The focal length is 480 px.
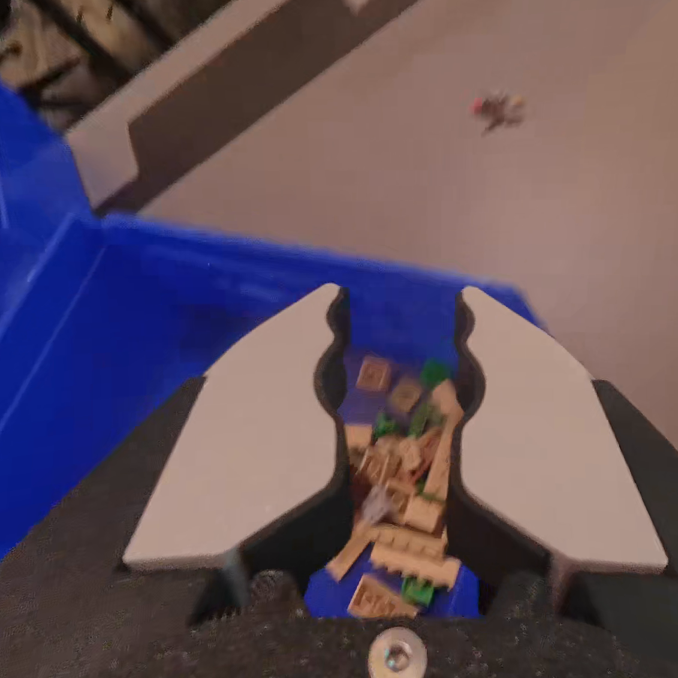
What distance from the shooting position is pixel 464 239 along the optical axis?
0.298 m

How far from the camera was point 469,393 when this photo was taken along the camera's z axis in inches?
3.87

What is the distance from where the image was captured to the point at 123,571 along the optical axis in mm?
66

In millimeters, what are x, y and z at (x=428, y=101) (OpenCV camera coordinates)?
(71, -181, 354)

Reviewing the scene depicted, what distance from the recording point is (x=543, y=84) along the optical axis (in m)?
0.309

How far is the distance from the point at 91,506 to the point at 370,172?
0.325 metres

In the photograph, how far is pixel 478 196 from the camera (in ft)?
0.997

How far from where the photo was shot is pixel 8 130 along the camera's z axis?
17.78 inches

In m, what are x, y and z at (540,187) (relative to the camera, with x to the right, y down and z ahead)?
(0.129, -0.096, 0.284)

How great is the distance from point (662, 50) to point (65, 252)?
0.392 m

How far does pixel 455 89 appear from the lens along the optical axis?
34.4 cm

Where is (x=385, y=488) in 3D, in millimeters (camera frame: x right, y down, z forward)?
(27, 75, 247)

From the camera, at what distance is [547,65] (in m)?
0.313

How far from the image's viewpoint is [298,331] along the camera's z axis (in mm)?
108
